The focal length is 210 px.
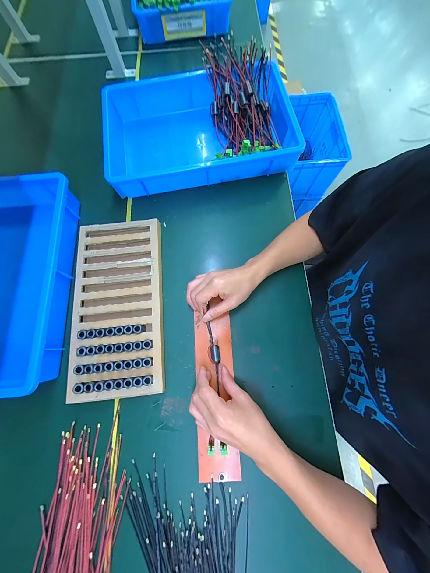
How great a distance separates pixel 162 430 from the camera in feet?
1.222

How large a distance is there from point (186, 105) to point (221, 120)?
10.9 cm

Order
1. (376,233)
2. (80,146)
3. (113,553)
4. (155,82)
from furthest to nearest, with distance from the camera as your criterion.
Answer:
(80,146) > (155,82) > (113,553) > (376,233)

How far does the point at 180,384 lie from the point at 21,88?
0.909 m

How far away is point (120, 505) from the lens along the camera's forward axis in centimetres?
34.1

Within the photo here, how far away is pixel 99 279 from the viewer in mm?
427

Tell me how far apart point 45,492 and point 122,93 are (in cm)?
92.2

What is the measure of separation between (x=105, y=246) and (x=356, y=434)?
0.587m

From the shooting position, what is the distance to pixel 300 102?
90.5 centimetres

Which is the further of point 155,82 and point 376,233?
point 155,82

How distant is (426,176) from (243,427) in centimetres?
37.6

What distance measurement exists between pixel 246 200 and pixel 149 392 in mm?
457

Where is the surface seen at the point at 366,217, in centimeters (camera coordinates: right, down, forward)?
(21.3, -9.7, 28.9)

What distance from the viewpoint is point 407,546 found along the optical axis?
0.232m

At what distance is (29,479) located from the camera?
0.425m

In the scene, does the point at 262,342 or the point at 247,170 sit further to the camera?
the point at 247,170

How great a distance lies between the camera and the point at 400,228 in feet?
0.773

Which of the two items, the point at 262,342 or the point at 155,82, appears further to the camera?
the point at 155,82

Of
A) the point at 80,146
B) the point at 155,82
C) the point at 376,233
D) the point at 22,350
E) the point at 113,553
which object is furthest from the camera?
the point at 80,146

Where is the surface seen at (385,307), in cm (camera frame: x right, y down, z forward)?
(19.5, 2.4, 23.4)

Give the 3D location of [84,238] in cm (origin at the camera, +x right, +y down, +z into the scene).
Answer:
(-28.6, -10.5, 45.0)

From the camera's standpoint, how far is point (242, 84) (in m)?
0.470

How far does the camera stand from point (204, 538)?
12.75 inches
